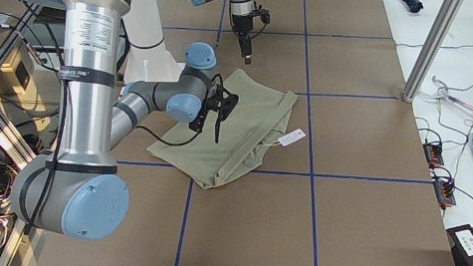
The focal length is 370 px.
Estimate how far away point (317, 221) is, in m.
1.132
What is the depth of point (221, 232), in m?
1.111
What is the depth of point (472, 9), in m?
2.010
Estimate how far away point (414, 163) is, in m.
1.262
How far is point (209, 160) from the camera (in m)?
1.257
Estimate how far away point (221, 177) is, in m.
1.194
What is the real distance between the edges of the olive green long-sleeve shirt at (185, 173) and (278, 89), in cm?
52.2
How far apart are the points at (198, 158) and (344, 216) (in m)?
0.515
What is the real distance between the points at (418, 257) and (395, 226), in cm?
10.9
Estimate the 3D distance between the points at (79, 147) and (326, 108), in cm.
103.0
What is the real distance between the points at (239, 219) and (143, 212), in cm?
30.0
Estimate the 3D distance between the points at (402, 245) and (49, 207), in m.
0.938
